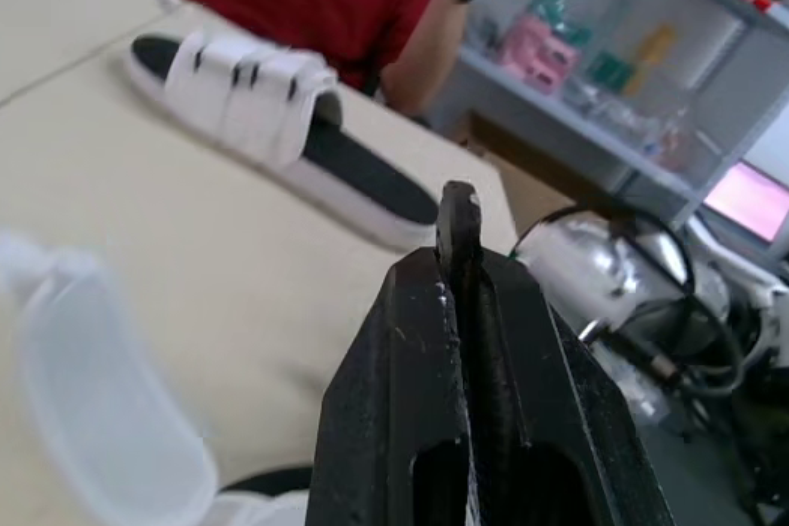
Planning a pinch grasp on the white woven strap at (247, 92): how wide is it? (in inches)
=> 4 in.
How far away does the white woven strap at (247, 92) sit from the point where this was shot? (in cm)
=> 40 cm.
